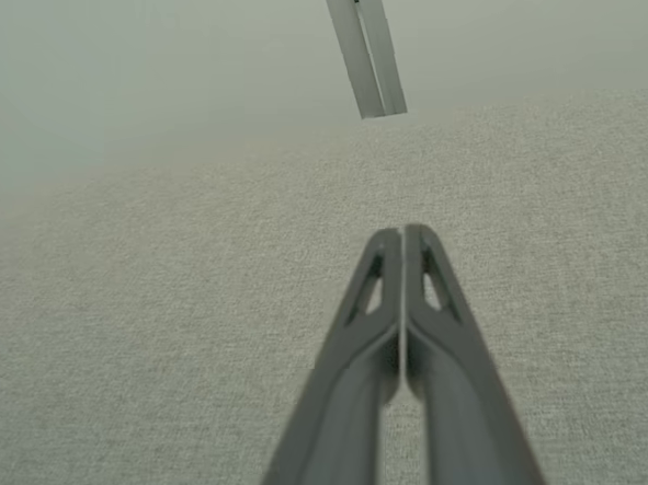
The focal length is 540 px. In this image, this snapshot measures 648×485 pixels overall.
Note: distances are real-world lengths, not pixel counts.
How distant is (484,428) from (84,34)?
0.961m

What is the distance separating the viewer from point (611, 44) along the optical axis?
0.680 metres

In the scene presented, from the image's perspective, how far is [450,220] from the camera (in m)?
0.312

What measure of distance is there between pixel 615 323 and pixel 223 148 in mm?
394

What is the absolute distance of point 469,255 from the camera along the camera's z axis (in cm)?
28.3

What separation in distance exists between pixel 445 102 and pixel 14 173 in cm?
81.9

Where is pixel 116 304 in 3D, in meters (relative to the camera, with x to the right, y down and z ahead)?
(-0.125, 0.038, 0.351)

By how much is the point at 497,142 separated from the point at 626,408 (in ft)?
0.735

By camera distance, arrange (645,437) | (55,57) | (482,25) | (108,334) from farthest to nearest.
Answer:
(55,57) > (482,25) > (108,334) > (645,437)

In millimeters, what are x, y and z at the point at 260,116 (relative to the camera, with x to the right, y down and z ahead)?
(-101, -206, 889)

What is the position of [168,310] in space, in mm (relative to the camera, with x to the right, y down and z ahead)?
(-89, 39, 329)

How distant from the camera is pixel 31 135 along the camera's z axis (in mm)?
1015

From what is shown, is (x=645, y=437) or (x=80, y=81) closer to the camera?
(x=645, y=437)

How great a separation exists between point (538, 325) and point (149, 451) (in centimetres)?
18.2

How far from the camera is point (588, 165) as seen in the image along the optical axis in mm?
317

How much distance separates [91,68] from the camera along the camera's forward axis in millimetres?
903

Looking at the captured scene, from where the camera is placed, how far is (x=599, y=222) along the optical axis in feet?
0.895

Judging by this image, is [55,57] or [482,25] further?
[55,57]

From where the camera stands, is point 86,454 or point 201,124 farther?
point 201,124

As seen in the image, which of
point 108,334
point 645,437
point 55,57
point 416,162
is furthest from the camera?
point 55,57

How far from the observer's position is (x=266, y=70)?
2.745ft

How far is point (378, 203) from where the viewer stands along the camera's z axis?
351mm

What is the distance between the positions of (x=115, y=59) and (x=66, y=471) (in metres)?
0.764
